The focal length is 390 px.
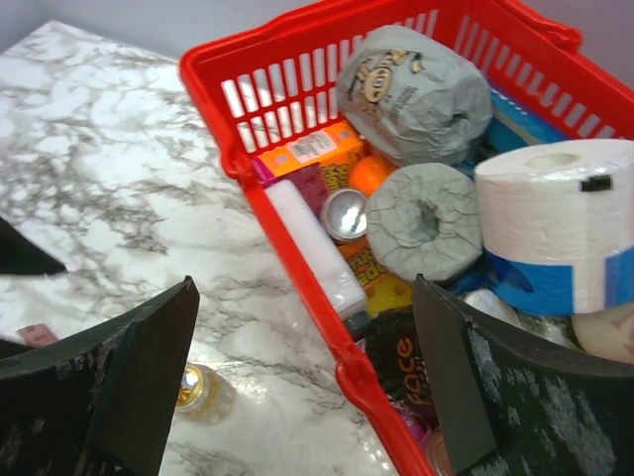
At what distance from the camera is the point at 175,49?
2.296 ft

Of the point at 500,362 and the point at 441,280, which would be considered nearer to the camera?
the point at 500,362

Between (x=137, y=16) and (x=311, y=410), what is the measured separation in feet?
2.327

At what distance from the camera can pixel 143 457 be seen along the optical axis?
0.103m

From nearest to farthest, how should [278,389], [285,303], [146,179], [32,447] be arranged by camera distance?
[32,447] < [278,389] < [285,303] < [146,179]

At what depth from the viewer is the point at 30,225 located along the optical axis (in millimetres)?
533

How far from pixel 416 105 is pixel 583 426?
32.6cm

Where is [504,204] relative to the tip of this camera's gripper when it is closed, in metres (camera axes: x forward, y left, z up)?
(0.129, -0.139, 0.045)

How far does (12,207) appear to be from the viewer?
1.800 feet

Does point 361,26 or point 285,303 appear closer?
point 361,26

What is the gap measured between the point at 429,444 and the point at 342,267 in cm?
16.7

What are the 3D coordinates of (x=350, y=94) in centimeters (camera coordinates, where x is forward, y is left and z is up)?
(41.0, -3.2, 15.3)

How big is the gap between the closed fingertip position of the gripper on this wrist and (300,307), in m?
0.328

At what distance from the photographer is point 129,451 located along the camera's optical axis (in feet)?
0.313

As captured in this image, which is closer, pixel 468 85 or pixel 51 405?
pixel 51 405

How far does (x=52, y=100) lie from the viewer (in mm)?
661

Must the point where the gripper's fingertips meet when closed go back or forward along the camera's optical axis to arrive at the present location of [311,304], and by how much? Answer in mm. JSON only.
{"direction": "forward", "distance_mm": 77}

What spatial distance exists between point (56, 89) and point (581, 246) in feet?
2.645

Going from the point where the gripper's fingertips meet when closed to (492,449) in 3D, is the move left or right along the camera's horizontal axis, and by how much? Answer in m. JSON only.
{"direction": "right", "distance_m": 0.043}

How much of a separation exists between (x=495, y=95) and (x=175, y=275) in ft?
1.373

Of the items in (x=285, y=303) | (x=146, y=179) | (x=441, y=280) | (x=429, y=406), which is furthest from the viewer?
(x=146, y=179)

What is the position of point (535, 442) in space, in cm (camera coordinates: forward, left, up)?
(6.8, -3.8, -3.6)

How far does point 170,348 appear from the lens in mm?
122

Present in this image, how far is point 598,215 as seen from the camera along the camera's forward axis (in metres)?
0.245

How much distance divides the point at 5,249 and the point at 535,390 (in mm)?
285

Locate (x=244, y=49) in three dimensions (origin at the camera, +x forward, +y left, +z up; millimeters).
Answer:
(343, 67, 169)

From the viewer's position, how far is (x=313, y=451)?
0.393 m
